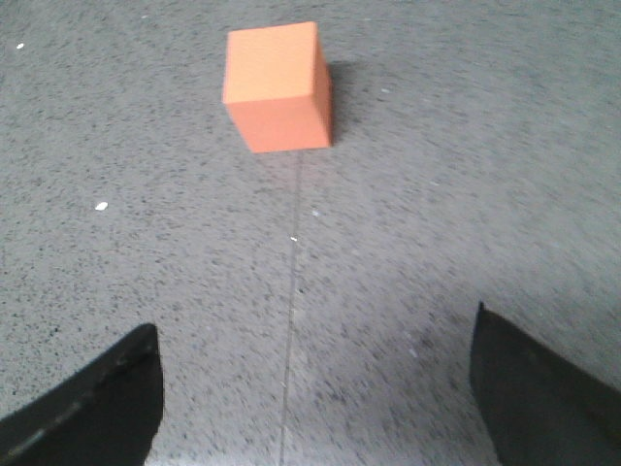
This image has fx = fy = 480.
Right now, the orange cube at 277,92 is 22.0 cm from the gripper tips.
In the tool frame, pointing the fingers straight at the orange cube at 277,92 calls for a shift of 2.4 cm left and 4.1 cm up.
